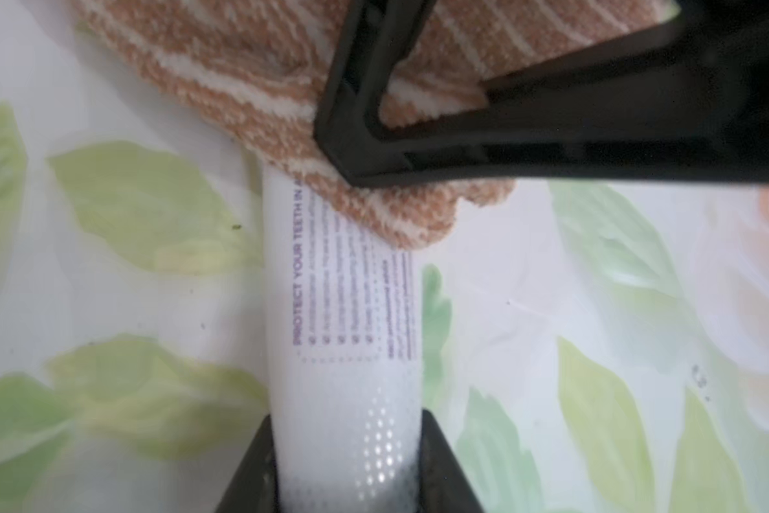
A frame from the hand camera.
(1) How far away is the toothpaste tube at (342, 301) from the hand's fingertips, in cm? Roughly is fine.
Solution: about 3cm
